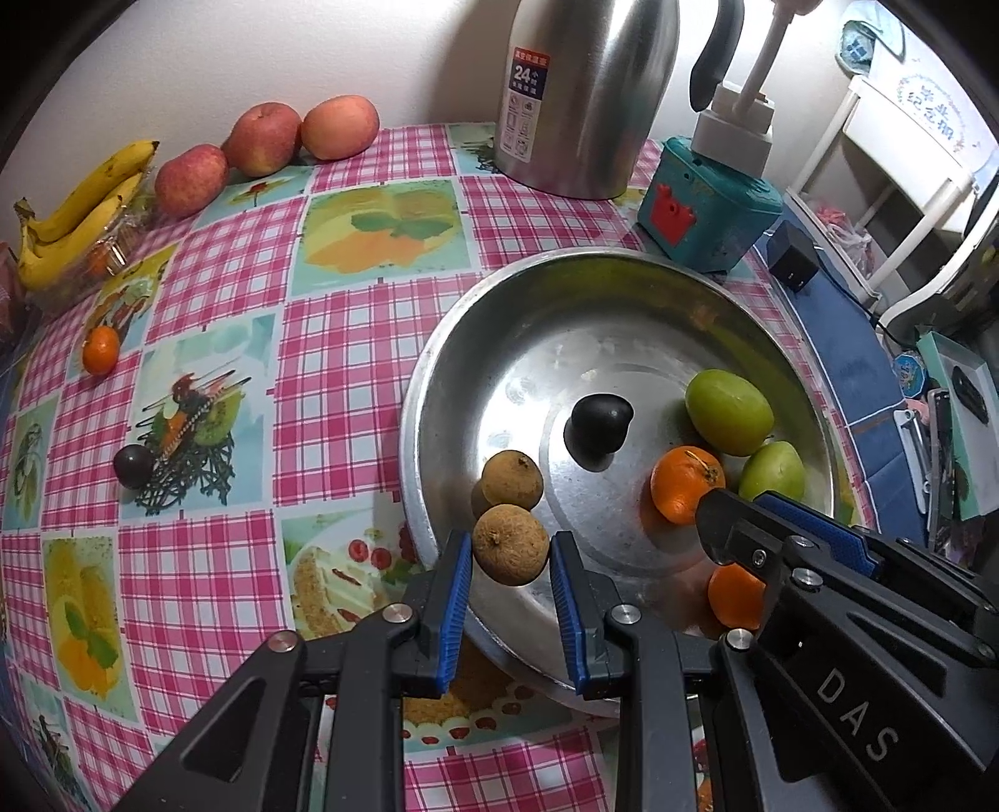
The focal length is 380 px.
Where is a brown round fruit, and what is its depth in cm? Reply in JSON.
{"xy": [507, 536], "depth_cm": 11.4}
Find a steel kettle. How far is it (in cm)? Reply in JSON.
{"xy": [574, 150], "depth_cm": 22.5}
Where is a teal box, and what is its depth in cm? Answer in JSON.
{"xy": [705, 212], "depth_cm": 19.2}
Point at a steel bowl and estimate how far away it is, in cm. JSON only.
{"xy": [556, 328], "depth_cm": 20.2}
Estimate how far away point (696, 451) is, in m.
0.159
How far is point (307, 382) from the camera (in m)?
0.178
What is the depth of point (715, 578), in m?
0.152
